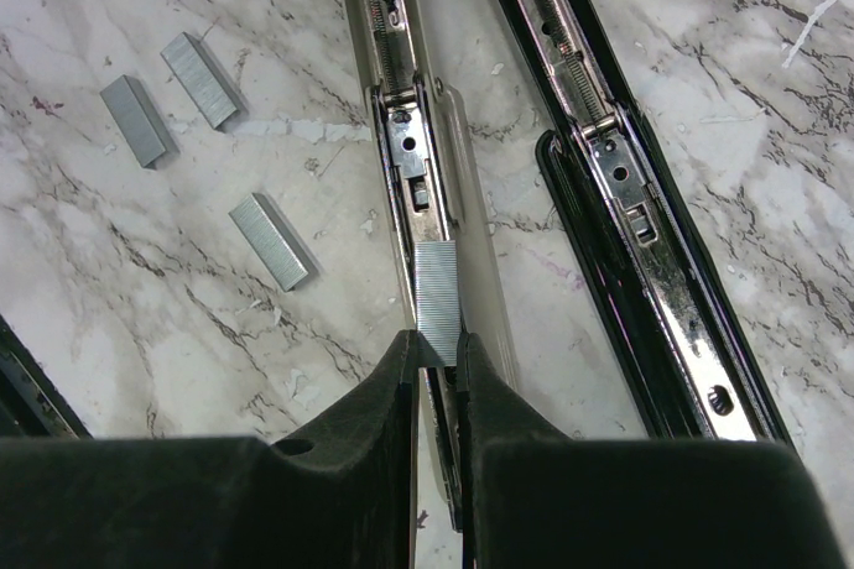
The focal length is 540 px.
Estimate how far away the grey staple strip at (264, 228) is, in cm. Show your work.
Physical size ≈ 3.6 cm
Endpoints: (245, 201), (301, 279)
Apparent size = √((301 - 245)² + (279 - 201)²) = 96 px
Distance from the camera = focal length × physical size / apparent size = 540 × 3.6 / 96 = 20.2 cm
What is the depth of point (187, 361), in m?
0.211
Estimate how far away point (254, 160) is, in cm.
20.0
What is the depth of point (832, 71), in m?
0.168
